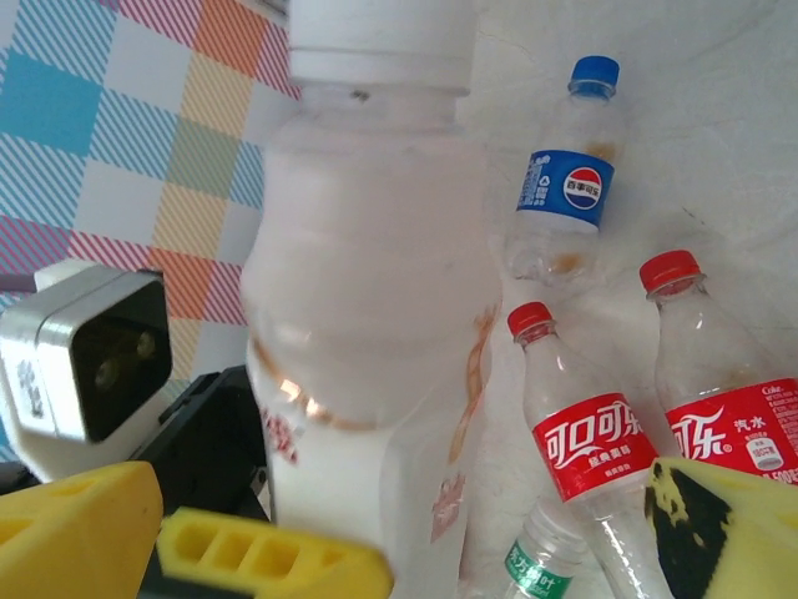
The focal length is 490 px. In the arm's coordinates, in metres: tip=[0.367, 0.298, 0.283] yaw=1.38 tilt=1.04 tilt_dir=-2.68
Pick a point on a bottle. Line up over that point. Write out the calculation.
Bottle: pixel (596, 452)
Going straight down, the gripper lands at: (749, 459)
Error right in the picture ≈ -0.059 m
Error up in the picture ≈ 0.005 m
Picture right, in the arm's axes = (cos(yaw), sin(yaw)) = (cos(1.38), sin(1.38)) = (0.190, 0.982)
Picture up, in the arm's axes = (-sin(yaw), cos(yaw)) = (-0.982, 0.190)
Move = error right × picture right + error up × picture up = -0.059 × (0.190, 0.982) + 0.005 × (-0.982, 0.190) = (-0.016, -0.057) m
Goal = tip + move = (0.367, 0.298) + (-0.016, -0.057) = (0.351, 0.241) m
Length of the move = √((-0.016)² + (-0.057)²) = 0.059 m
Already lined up (within 0.02 m)? 0.059 ≥ 0.02, so no
